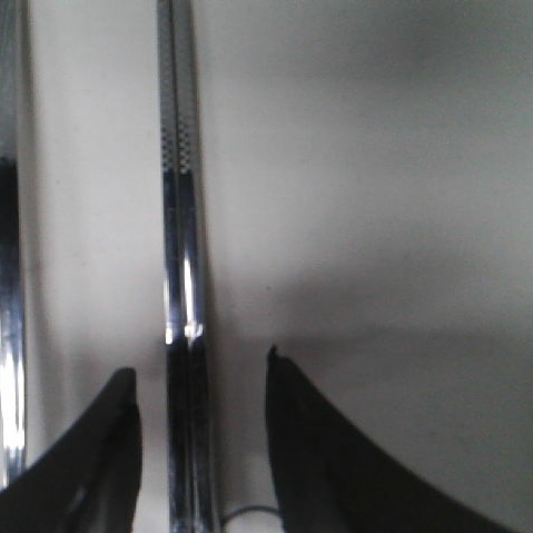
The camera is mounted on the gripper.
1. How far is the slim silver utensil near (188, 395) from my fingertips? No need to be exact. Spell it out.
seventeen millimetres
